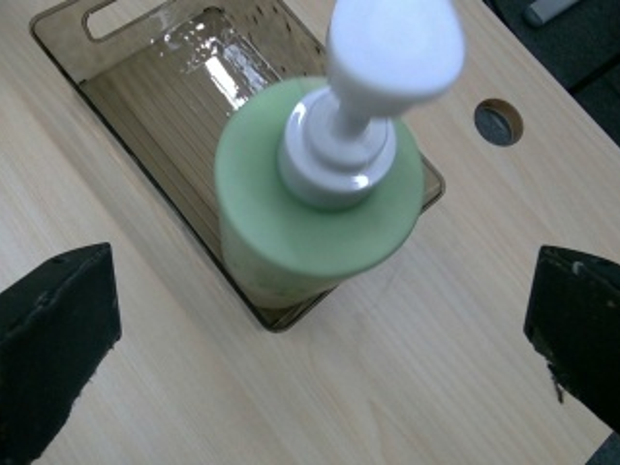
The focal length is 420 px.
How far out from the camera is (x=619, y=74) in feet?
4.089

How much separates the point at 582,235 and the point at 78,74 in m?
0.452

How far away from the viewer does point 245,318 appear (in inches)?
12.56

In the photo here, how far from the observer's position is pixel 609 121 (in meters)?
1.207

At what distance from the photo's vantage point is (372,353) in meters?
0.330

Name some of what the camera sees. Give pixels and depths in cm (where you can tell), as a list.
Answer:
- tray [165, 107]: 34.5 cm
- soap bottle [301, 233]

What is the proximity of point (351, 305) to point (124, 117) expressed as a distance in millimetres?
240

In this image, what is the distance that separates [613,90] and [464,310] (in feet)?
4.044

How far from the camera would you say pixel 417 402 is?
32.7cm

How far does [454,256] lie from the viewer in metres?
0.362

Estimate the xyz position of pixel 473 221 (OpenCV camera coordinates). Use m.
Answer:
(0.141, -0.009, 0.373)

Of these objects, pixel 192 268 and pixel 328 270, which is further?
pixel 192 268

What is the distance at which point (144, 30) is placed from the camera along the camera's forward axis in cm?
33.7

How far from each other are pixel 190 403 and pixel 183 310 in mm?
67

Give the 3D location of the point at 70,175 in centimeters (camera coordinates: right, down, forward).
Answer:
(-18.9, -4.5, 32.0)

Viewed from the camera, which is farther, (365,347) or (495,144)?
(495,144)

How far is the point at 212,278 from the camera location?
1.053 ft

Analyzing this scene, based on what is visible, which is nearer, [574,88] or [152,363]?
[152,363]
